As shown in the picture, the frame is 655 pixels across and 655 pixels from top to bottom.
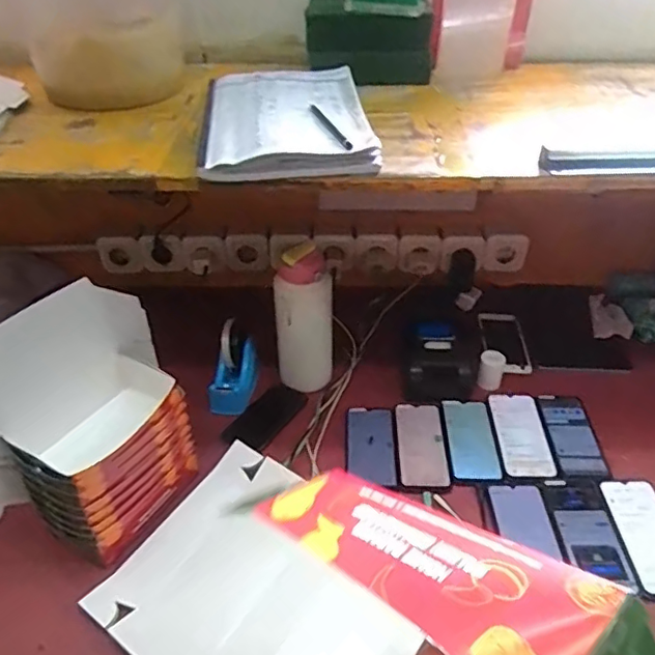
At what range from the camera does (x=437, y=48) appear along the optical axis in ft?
2.79

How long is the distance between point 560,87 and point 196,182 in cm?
56.1

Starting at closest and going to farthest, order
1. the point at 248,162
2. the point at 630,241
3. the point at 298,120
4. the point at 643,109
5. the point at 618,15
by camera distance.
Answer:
1. the point at 248,162
2. the point at 298,120
3. the point at 643,109
4. the point at 618,15
5. the point at 630,241

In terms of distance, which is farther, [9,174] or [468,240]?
[468,240]

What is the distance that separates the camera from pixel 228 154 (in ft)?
2.17

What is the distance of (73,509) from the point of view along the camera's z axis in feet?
2.19

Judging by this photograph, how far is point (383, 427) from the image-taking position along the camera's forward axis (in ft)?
3.01

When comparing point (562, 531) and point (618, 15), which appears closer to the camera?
point (562, 531)

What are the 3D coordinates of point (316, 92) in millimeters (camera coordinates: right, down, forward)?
(-15, -325, 811)

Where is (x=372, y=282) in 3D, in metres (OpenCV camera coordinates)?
(0.082, -0.082, 1.070)

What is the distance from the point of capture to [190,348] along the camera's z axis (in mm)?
1193

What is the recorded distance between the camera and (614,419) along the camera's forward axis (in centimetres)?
91.9

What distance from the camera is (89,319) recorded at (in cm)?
74.8

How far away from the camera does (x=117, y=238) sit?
1142mm

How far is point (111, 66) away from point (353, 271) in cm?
51.1

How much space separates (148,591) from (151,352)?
31.4 centimetres

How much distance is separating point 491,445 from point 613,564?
0.22m

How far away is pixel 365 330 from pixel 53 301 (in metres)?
0.52

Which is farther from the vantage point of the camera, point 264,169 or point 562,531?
point 562,531

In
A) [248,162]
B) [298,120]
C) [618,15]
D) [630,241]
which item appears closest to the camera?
[248,162]

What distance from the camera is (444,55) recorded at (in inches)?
33.73

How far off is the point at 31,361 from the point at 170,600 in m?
0.34

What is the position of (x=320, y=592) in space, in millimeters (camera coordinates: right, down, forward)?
(-8, 313, 693)
